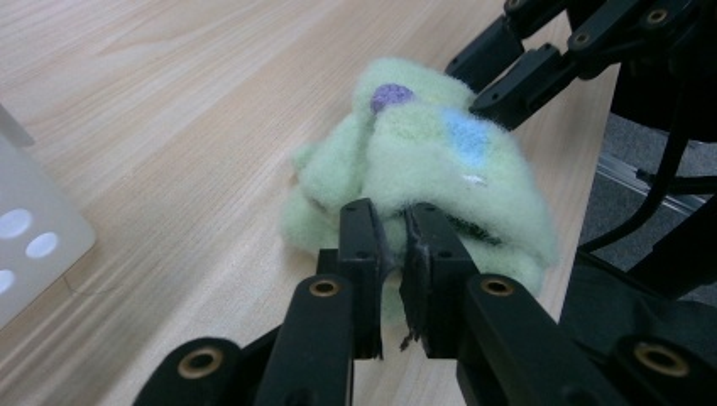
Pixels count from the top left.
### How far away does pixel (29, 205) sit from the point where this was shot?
Estimated at 10.4 cm.

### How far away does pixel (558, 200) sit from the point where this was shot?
Depth: 19.1 cm.

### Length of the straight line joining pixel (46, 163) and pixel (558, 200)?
They're about 24.1 cm apart.

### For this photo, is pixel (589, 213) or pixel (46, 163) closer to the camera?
Should be pixel (46, 163).

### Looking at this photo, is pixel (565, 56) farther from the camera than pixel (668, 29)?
Yes.

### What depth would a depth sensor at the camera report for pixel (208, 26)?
21.8 cm, roughly.

